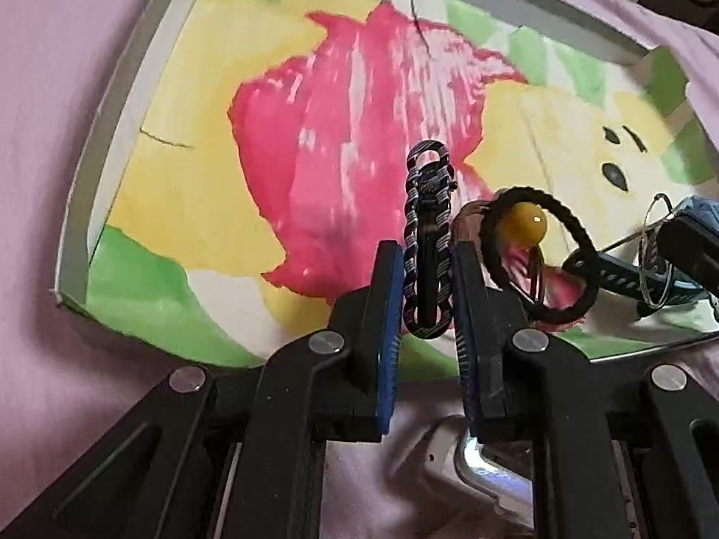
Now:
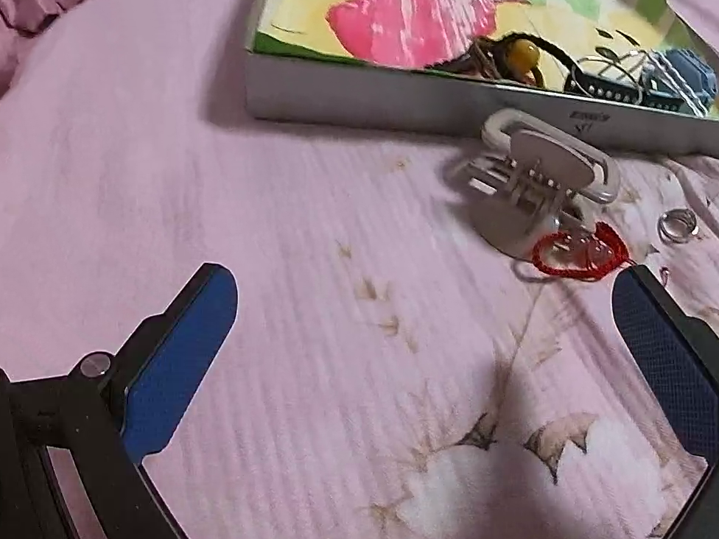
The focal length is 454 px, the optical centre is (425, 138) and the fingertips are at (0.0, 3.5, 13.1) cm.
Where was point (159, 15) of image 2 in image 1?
out of view
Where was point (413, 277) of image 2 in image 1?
out of view
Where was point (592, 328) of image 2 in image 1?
out of view
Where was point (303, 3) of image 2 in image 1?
[199, 76]
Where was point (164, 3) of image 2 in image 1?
[9, 37]
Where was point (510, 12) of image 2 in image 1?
[501, 100]
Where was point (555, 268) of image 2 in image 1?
out of view
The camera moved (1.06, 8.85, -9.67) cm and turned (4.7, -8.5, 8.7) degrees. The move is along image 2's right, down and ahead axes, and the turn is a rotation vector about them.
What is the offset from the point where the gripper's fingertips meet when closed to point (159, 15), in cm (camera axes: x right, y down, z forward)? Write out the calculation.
Match in image 1: out of view, so can't triangulate
Depth by eye: about 25.0 cm
Right of the camera: about -17.2 cm
Down from the camera: about -8.0 cm
Offset = (right, down, depth) - fingertips = (-17.2, -8.0, 25.0) - (0.0, 3.5, 13.1) = (-17.2, -11.5, 11.9) cm
Is that point where the fingertips would close? no
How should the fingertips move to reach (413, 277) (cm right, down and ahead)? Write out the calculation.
Match in image 1: out of view, so can't triangulate
Depth by eye: about 14.4 cm
Right of the camera = (x - centre x) * depth / focal length = (413 - 425) * 14.4 / 454 = -0.4 cm
Down from the camera = (y - centre y) * depth / focal length = (277 - 138) * 14.4 / 454 = 4.4 cm
Offset = (right, down, depth) - fingertips = (-0.4, 4.4, 14.4) - (0.0, 3.5, 13.1) = (-0.4, 0.9, 1.3) cm
Is that point where the fingertips would close? maybe
